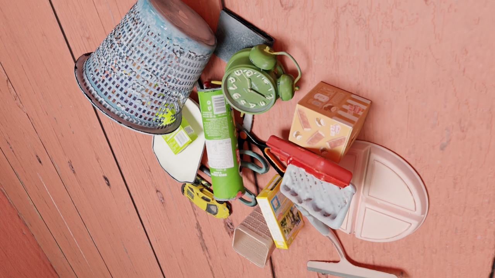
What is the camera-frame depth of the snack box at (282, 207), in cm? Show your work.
Edge pixels: (269, 181), (293, 240)
Actual span across the line of sight ≈ 13.9 cm
Span in pixels = √((293 − 269)² + (240 − 181)²) = 64 px
Focal length ≈ 350 px
Distance = focal length × actual span / span in pixels = 350 × 13.9 / 64 = 76.0 cm
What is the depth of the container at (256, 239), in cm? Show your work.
Edge pixels: (259, 207), (233, 248)
Actual span across the line of sight ≈ 11.6 cm
Span in pixels = √((259 − 233)² + (248 − 207)²) = 49 px
Distance = focal length × actual span / span in pixels = 350 × 11.6 / 49 = 82.9 cm
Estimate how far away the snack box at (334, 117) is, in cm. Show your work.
Edge pixels: (342, 89), (312, 151)
Actual span across the line of sight ≈ 11.5 cm
Span in pixels = √((342 − 312)² + (151 − 89)²) = 69 px
Distance = focal length × actual span / span in pixels = 350 × 11.5 / 69 = 58.3 cm
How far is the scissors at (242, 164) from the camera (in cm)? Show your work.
Edge pixels: (205, 169), (253, 206)
Actual span across the line of sight ≈ 13.9 cm
Span in pixels = √((253 − 205)² + (206 − 169)²) = 61 px
Distance = focal length × actual span / span in pixels = 350 × 13.9 / 61 = 79.8 cm
